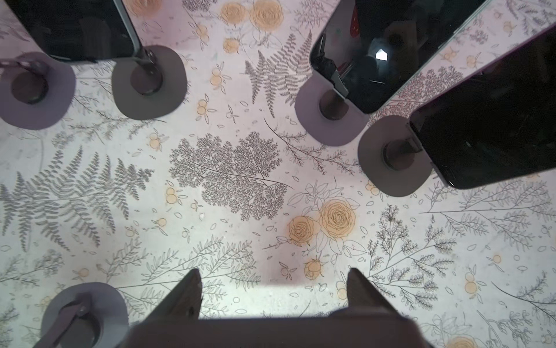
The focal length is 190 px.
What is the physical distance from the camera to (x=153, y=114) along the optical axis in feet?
0.711

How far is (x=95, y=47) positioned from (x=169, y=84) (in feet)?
0.237

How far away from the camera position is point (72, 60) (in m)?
0.156

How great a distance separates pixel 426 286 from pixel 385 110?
7.27 inches

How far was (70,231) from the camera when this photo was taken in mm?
201

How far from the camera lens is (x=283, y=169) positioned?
0.216 metres

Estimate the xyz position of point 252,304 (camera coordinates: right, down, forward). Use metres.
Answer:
(-0.022, 0.130, 0.199)

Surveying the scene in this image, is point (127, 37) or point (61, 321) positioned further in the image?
point (61, 321)

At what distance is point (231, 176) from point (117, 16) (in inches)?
5.82

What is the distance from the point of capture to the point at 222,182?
212 millimetres

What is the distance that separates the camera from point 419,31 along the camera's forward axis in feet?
0.400

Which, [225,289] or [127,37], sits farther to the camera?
[225,289]

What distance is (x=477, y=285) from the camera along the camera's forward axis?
208 mm

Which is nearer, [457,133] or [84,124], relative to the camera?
[457,133]

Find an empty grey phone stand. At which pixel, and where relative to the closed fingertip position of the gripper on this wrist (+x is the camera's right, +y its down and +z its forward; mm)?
(81, 313), offset (-181, 78, 90)

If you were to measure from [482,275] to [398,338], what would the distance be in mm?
249

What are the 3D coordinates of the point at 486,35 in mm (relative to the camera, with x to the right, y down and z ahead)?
(263, -154, 241)

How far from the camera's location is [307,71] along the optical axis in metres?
0.229
